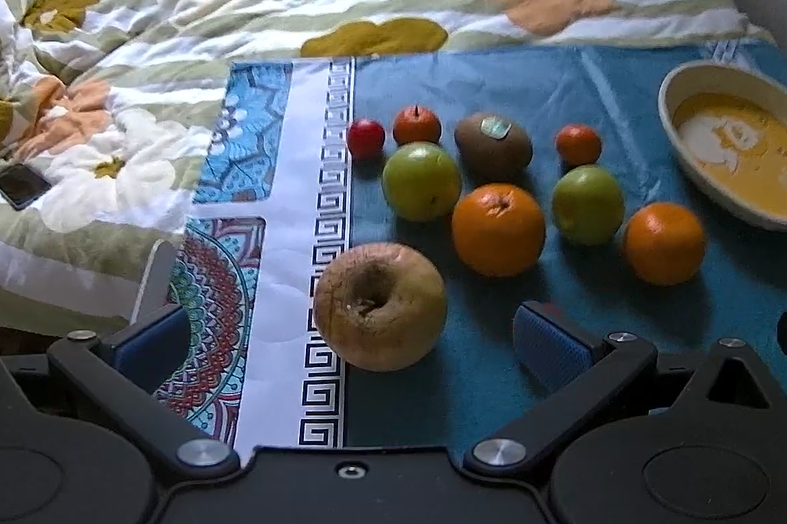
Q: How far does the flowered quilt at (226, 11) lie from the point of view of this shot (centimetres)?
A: It's 101.5 centimetres away.
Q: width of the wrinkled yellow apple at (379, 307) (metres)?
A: I'd say 0.072 metres.
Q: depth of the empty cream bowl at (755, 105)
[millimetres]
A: Roughly 380 millimetres from the viewpoint.
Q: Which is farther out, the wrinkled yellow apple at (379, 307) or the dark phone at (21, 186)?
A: The dark phone is further away.
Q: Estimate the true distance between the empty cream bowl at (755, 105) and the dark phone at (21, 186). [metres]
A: Just about 1.055 metres.
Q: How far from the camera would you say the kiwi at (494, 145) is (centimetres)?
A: 35.5 centimetres, roughly.
